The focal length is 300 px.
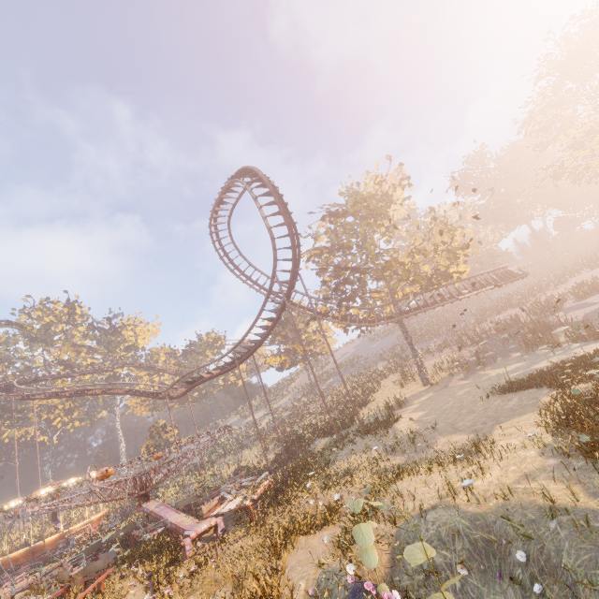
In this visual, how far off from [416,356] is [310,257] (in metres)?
14.0

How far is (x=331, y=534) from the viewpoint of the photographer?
7969 mm

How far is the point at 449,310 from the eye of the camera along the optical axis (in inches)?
2320

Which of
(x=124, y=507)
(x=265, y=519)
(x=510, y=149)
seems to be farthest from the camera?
(x=510, y=149)

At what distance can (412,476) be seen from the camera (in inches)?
368

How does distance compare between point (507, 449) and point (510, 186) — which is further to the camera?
point (510, 186)

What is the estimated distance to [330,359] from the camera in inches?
2874

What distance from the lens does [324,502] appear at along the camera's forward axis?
11414 millimetres

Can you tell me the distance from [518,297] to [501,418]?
39.0 metres

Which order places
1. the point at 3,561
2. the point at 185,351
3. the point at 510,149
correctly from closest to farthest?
the point at 3,561
the point at 185,351
the point at 510,149

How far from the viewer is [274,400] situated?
6266 cm

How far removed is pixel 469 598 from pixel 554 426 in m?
4.67

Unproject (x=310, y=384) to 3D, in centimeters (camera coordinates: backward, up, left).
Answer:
(-4831, -1366, -174)

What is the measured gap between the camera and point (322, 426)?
27156 mm

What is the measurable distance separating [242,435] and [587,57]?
6438 centimetres

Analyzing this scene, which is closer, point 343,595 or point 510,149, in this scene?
point 343,595

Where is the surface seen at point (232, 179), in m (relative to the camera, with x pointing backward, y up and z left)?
(-25.78, 10.35, 5.76)

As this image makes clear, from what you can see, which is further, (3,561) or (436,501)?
(3,561)

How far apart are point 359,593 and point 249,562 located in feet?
16.6

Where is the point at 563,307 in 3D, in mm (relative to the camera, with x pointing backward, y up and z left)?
(-28359, -753, -25036)

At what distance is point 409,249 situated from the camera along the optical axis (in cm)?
2633

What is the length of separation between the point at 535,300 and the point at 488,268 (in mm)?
21159

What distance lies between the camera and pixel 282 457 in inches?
976
